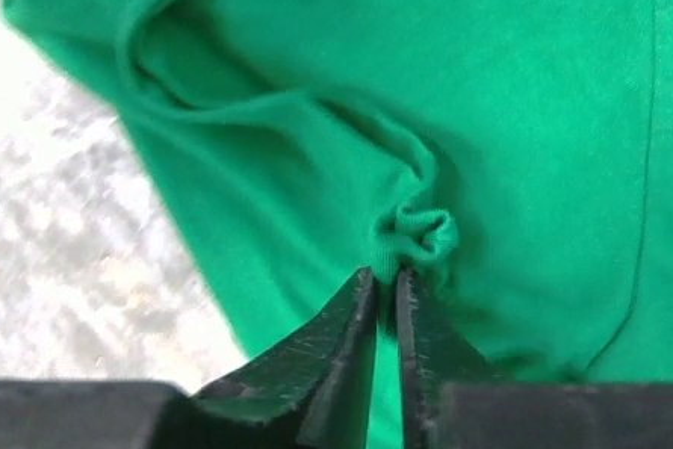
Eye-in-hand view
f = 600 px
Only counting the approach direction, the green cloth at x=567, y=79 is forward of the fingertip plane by 3.4 cm.
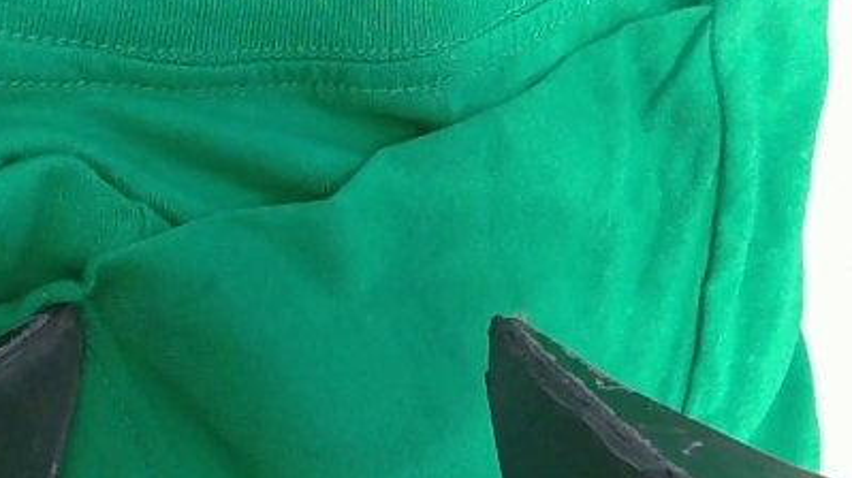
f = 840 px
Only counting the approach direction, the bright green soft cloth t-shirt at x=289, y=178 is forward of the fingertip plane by 2.7 cm.
